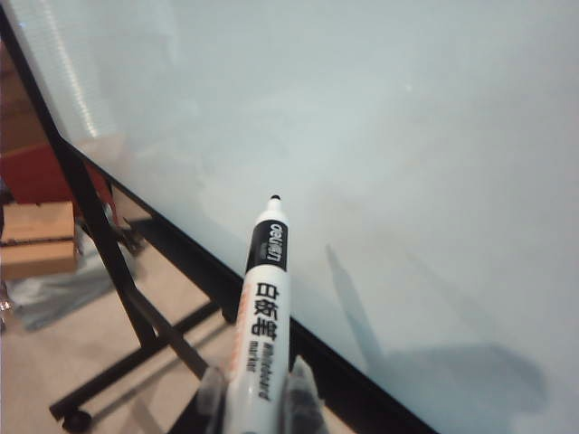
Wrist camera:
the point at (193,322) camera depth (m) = 1.54
